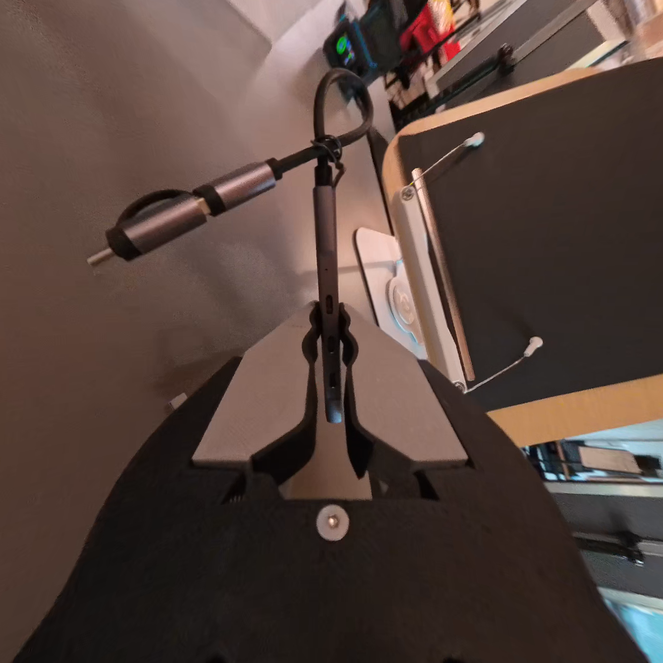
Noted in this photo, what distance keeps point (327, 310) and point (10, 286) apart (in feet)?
0.429

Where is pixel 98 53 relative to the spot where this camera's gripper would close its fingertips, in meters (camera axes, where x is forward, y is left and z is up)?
(0.008, 0.134, 0.146)

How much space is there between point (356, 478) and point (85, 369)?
0.731 ft

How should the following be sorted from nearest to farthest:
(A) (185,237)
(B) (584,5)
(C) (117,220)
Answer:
(C) (117,220) < (A) (185,237) < (B) (584,5)

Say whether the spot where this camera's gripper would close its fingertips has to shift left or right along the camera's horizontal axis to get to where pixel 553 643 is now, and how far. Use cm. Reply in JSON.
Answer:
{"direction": "right", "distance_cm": 3.0}

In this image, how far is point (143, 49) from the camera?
184mm

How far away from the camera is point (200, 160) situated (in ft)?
0.658

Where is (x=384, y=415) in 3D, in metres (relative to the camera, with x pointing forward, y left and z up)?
(0.075, -0.014, -0.023)

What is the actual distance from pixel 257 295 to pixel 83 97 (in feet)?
0.461

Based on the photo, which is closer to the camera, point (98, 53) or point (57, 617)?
point (57, 617)

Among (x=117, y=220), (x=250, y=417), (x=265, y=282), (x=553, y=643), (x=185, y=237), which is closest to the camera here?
(x=553, y=643)

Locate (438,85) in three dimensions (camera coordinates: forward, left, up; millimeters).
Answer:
(704, -269, 621)

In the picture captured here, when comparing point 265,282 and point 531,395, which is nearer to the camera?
point 265,282

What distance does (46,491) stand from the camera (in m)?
0.110

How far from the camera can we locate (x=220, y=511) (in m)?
0.051

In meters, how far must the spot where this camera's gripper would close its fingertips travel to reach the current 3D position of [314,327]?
0.042

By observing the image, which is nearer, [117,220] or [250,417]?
[250,417]

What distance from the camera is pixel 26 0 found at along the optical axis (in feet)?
0.456

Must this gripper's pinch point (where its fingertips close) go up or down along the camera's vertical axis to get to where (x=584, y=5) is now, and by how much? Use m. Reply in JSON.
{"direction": "up", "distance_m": 0.604}

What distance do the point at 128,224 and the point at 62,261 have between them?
7.7cm

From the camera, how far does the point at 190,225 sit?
0.092m

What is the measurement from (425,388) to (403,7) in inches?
111.64

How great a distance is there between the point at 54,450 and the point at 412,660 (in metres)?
0.146

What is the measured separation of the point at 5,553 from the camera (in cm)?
9.9

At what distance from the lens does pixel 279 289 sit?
23.4 centimetres

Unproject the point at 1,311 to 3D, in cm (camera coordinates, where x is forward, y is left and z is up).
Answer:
(11.1, 13.2, 0.8)

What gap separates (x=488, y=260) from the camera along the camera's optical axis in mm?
273
